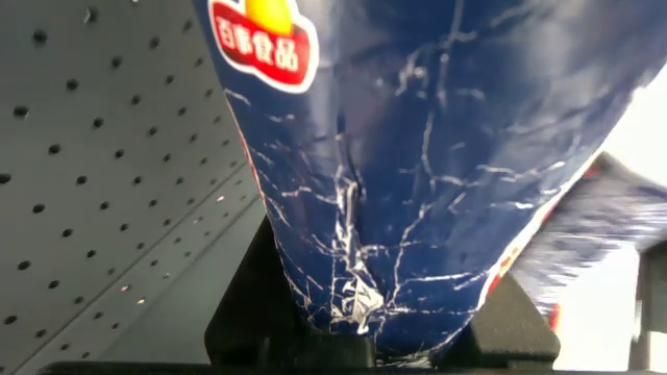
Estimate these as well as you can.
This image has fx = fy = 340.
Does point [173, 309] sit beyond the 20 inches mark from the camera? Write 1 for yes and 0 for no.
0

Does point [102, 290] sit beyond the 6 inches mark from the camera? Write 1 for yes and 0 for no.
1

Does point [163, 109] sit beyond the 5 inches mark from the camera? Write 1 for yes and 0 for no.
1

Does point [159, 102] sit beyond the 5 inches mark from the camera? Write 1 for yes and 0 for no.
1

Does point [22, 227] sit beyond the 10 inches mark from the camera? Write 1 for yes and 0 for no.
0

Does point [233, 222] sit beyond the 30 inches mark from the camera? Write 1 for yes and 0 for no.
0

